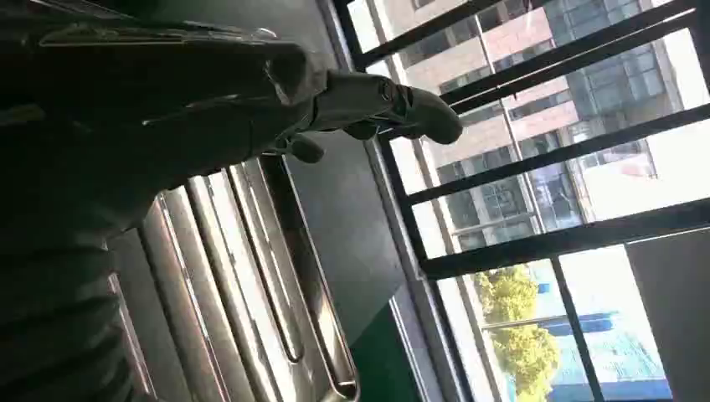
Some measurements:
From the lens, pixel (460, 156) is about 172 centimetres away.
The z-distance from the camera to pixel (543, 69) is 151 centimetres.
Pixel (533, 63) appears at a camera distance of 153 centimetres.
